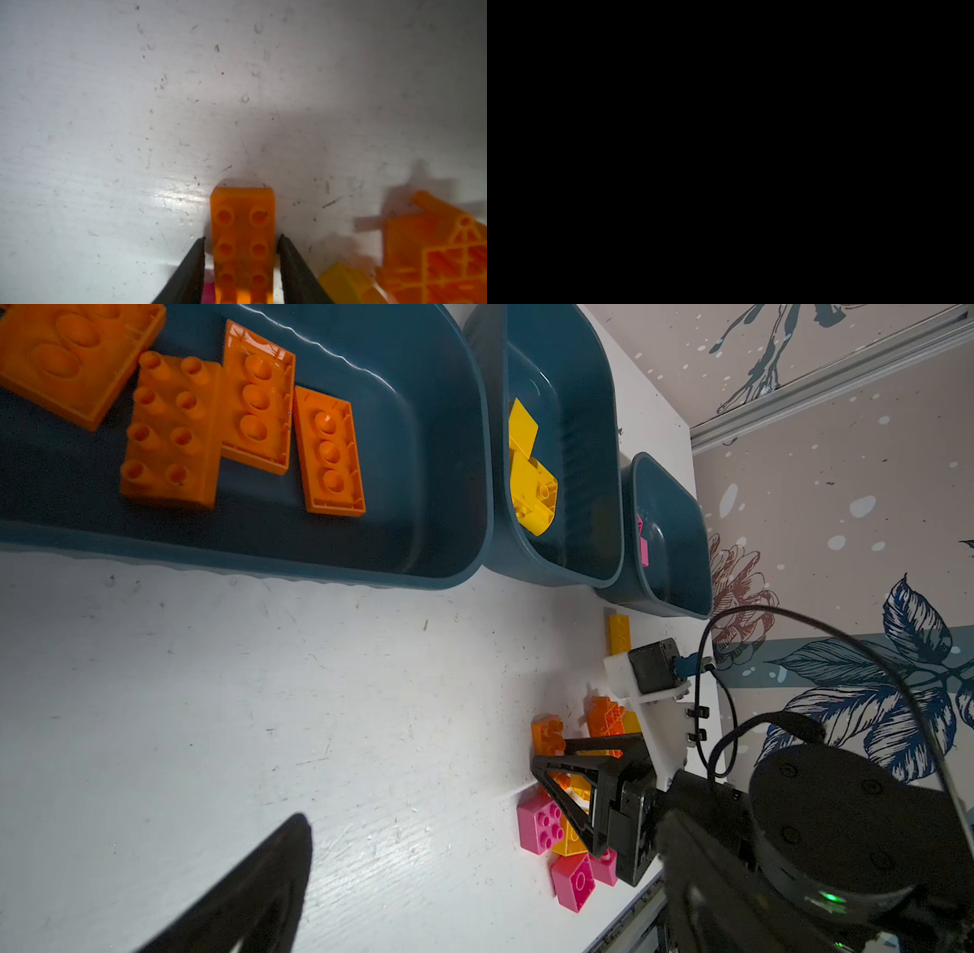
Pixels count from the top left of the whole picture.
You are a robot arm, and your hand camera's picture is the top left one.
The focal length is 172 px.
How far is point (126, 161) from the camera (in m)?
0.091
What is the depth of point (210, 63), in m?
0.079
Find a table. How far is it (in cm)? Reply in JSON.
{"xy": [132, 105], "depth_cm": 8.5}
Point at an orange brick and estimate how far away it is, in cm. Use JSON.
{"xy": [242, 218], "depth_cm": 8.2}
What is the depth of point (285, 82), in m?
0.079
